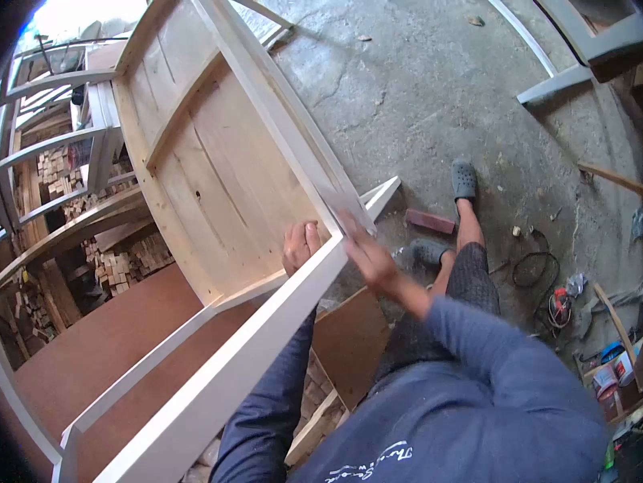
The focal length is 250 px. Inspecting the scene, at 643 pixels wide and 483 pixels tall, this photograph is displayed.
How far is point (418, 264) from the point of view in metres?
1.241

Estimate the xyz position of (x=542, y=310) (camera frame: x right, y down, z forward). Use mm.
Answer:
(1364, 430, 1023)

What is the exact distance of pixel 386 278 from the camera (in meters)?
0.379

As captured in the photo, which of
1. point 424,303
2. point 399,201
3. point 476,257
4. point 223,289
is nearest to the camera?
point 424,303

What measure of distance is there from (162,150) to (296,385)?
766mm

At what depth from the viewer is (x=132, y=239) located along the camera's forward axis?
1681 mm

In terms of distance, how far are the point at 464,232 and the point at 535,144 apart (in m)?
0.680

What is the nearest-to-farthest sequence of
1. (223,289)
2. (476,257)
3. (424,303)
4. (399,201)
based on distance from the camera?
(424,303), (476,257), (223,289), (399,201)

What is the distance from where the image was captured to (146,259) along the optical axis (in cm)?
176.7

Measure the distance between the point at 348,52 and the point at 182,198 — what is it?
3.498 feet

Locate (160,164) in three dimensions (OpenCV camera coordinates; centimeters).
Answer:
(-54.7, -25.7, 67.2)

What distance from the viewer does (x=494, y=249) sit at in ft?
3.510

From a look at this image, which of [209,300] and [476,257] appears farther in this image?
[209,300]

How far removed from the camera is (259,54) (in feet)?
1.429

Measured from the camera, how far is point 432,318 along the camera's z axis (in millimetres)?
369

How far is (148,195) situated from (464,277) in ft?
3.289

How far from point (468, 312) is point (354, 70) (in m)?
1.210

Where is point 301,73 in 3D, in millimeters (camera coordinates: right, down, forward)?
(-126, -931, 1140)

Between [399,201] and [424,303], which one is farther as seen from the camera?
[399,201]

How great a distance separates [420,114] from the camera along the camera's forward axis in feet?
3.250

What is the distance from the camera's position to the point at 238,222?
2.010ft

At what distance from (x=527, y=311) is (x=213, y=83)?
184.8 centimetres
